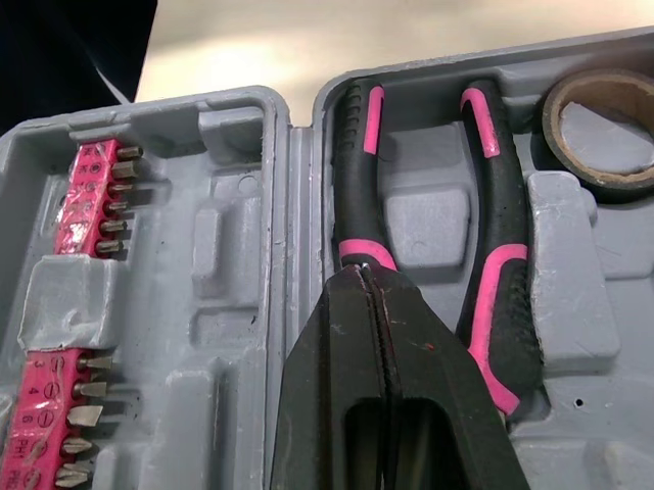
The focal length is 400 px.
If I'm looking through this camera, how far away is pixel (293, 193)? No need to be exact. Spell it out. Thirteen centimetres
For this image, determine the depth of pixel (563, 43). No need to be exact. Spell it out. Twelve centimetres
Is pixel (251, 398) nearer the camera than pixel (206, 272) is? Yes
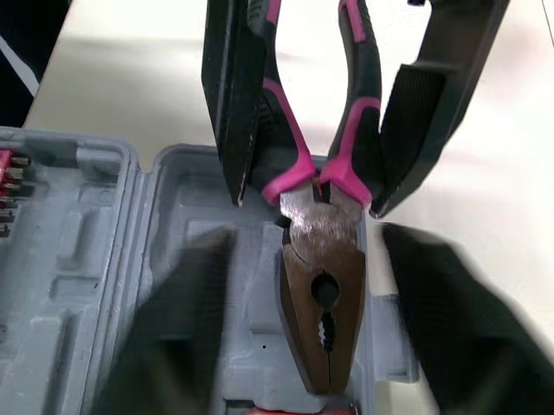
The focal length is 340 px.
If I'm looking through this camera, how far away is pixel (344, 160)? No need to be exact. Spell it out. Eleven centimetres
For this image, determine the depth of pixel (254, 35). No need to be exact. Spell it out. Eight centimetres
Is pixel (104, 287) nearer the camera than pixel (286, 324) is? No
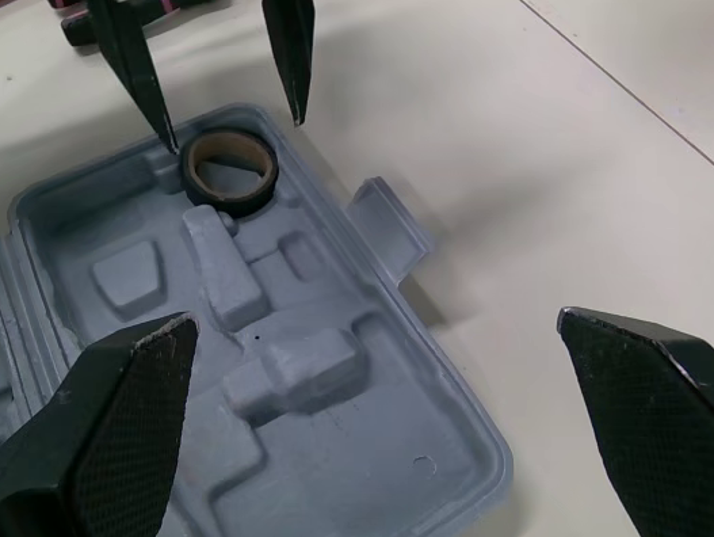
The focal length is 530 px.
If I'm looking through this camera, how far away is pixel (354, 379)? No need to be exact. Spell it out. Nineteen centimetres
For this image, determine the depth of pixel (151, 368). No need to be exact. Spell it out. Eight centimetres
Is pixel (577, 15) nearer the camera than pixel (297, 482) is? No
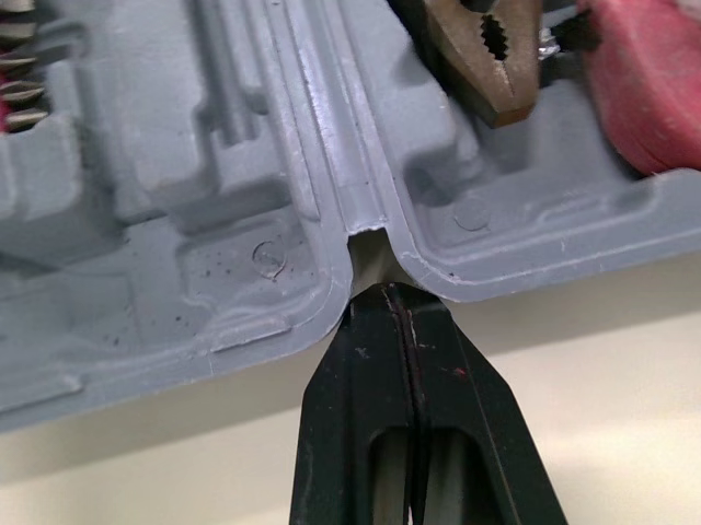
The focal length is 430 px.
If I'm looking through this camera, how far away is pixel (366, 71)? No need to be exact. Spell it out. Nine centimetres
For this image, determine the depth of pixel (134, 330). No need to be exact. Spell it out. Ten centimetres
